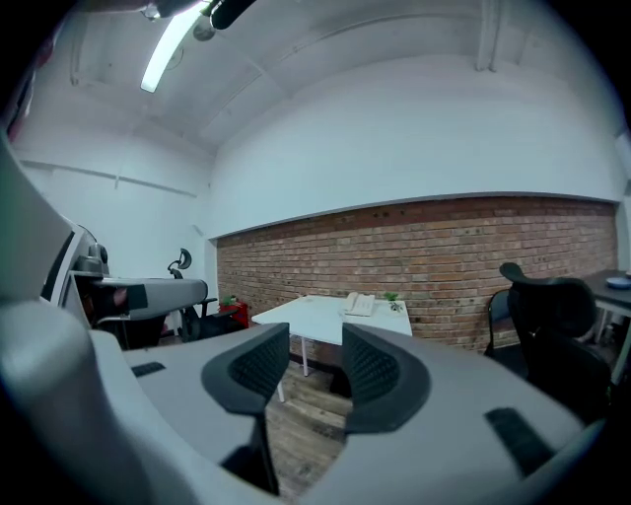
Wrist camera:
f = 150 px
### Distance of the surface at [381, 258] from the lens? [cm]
100.0

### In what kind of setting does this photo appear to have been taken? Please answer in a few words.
An indoor office or workspace

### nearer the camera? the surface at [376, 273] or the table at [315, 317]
table at [315, 317]

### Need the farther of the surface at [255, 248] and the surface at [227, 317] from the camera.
surface at [255, 248]

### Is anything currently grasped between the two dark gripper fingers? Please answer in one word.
No

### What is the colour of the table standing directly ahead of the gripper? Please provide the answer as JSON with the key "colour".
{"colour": "white"}

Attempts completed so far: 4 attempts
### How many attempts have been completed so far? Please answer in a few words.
4 attempts

